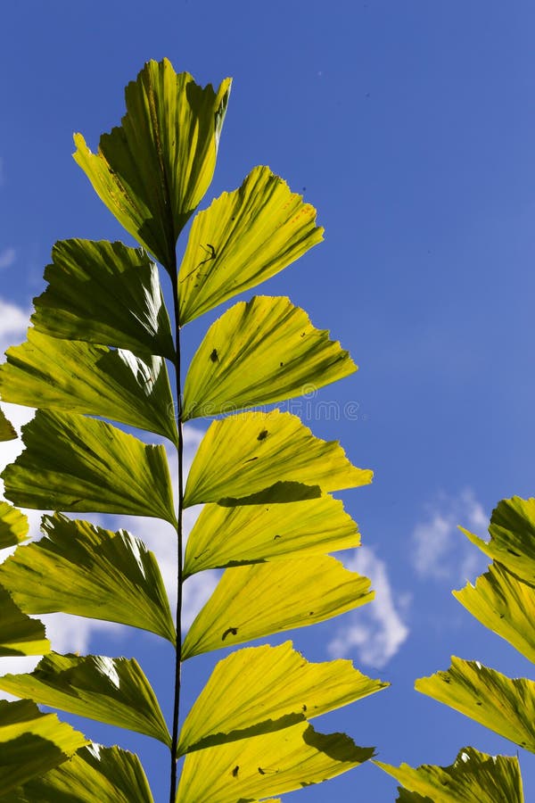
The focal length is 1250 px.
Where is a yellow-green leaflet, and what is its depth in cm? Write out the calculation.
Location: (158, 155)
Edge pixels: (136, 239), (181, 73)
Span in the image = √((181 - 136)² + (239 - 73)²) = 172 px
Real span ≈ 16.0 cm
Distance = focal length · real span / span in the image = 1250 · 16.0 / 172 = 116.3 cm
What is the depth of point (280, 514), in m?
1.167
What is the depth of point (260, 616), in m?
1.184
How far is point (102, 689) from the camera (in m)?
1.129
